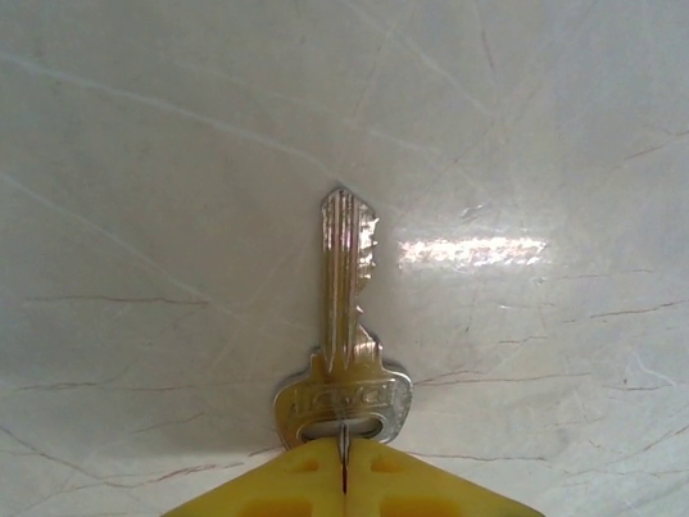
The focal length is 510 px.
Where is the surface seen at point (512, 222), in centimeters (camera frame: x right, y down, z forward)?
(2.6, -0.5, 7.8)

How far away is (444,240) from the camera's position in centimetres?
7.7

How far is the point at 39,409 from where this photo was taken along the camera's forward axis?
79mm

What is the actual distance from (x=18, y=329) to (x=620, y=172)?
92 mm

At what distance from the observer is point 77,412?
0.265 feet

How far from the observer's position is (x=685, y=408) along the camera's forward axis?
114mm

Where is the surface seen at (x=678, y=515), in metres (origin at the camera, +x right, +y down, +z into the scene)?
(0.097, 0.075, 0.143)

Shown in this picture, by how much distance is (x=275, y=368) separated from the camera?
0.275ft

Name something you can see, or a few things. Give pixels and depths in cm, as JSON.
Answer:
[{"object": "silver key", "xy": [345, 302], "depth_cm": 7.8}]

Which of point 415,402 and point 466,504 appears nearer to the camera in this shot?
point 466,504

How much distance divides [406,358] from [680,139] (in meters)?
0.054

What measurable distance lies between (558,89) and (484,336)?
0.140 feet

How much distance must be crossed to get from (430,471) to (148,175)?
2.28 inches

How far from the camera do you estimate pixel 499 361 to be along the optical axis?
9.3cm

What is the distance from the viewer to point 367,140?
6.6cm

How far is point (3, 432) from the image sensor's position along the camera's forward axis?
0.080 m

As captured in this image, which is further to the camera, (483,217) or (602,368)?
(602,368)
